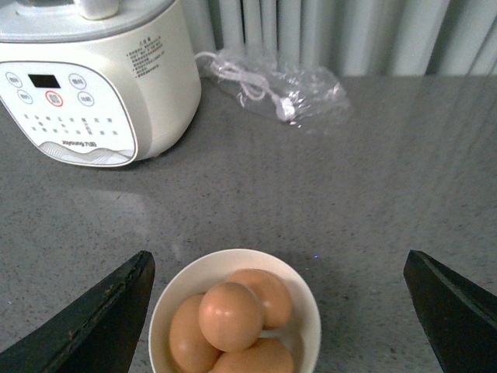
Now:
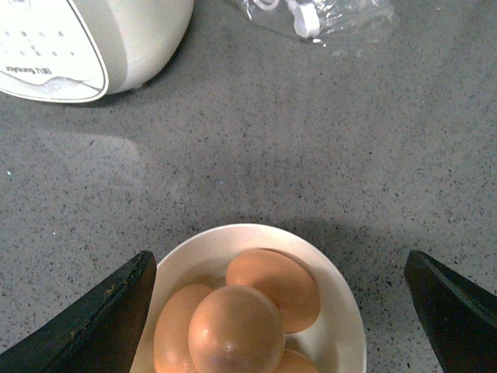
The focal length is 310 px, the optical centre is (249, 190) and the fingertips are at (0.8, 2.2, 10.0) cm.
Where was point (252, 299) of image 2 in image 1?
[243, 288]
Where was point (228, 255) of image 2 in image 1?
[225, 274]
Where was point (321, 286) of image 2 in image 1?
[292, 293]
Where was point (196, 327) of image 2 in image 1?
[205, 306]
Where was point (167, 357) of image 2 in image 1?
[180, 347]
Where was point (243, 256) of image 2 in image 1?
[235, 273]
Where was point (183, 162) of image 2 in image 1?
[190, 212]
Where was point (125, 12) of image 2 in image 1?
[154, 104]
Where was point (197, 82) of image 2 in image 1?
[202, 153]
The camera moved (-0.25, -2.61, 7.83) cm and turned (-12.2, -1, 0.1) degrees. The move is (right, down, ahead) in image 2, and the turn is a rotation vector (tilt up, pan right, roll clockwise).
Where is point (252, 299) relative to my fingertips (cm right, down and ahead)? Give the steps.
In image 1: (243, 288)
Lens distortion: small
Corrected for the turn = (243, 288) rotated by (12.2, 1, -0.1) degrees = (249, 219)
Shift in y = 219 - 299 = -80 px
Pixels from centre = 219 - 190 = 29 px
Depth = (focal length * move down - pixels from centre * move ahead) / shift = (310 * (-2.61) - 29 * 7.83) / (-80) = (-809.1 - 227.07) / (-80) = -1036.17 / (-80) = 13.0 cm
Right of the camera = (x - centre x) * depth / focal length = (252 - 249) * 13.0 / 310 = 0.1 cm
Down from the camera = (y - centre y) * depth / focal length = (299 - 190) * 13.0 / 310 = 4.6 cm
Offset = (right, down, depth) - fingertips = (0.1, 4.6, 13.0) - (0.8, 2.2, 10.0) = (-0.7, 2.4, 3.0) cm
Between the fingers? no
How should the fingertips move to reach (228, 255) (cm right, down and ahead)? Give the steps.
In image 1: (225, 274)
Lens distortion: small
Corrected for the turn = (225, 274) rotated by (12.2, 1, -0.1) degrees = (231, 206)
Shift in y = 206 - 255 = -49 px
Pixels from centre = 206 - 190 = 16 px
Depth = (focal length * move down - pixels from centre * move ahead) / shift = (310 * (-2.61) - 16 * 7.83) / (-49) = (-809.1 - 125.28) / (-49) = -934.38 / (-49) = 19.1 cm
Right of the camera = (x - centre x) * depth / focal length = (228 - 249) * 19.1 / 310 = -1.3 cm
Down from the camera = (y - centre y) * depth / focal length = (255 - 190) * 19.1 / 310 = 4.0 cm
Offset = (right, down, depth) - fingertips = (-1.3, 4.0, 19.1) - (0.8, 2.2, 10.0) = (-2.1, 1.8, 9.1) cm
Between the fingers? no
